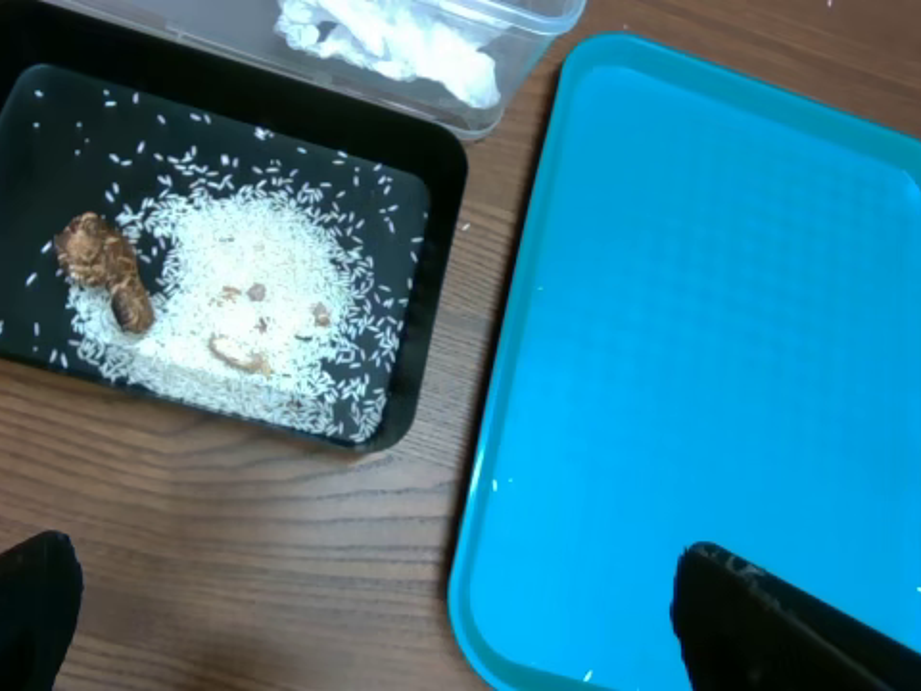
In order to align with the shallow black tray at (x=22, y=35), should the arm translate left or right?

I'm going with left.

how far ahead of the gripper tips is the shallow black tray at (x=22, y=35) along its axis
Use mm.

Approximately 305 mm.

What's the tool-frame vertical offset between the gripper's line and the shallow black tray at (x=22, y=35)? Use mm.

77 mm up in the tool frame.

